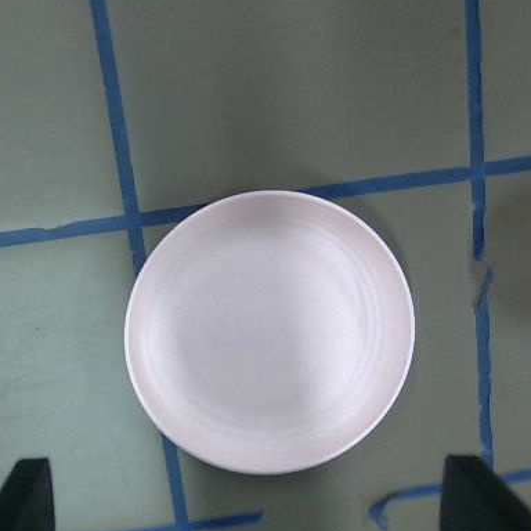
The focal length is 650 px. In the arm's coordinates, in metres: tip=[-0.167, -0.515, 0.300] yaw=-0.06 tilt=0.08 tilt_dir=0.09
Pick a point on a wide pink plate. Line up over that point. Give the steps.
Wide pink plate: pixel (270, 332)
Going straight down, the gripper lands at: (193, 289)
Offset right in the image ≈ 0.053 m
Offset up in the image ≈ -0.033 m
Image right, in the arm's axes = (cos(yaw), sin(yaw)) = (cos(-0.06), sin(-0.06)) = (0.998, -0.060)
Image up, in the arm's axes = (-sin(yaw), cos(yaw)) = (0.060, 0.998)
Move = offset right × image right + offset up × image up = 0.053 × (0.998, -0.060) + (-0.033) × (0.060, 0.998) = (0.051, -0.036) m
Goal = tip + move = (-0.167, -0.515) + (0.051, -0.036) = (-0.116, -0.551) m
Distance to move = √(0.051² + (-0.036)²) = 0.062 m
Lined up already (within 0.02 m)? 0.062 ≥ 0.02, so no
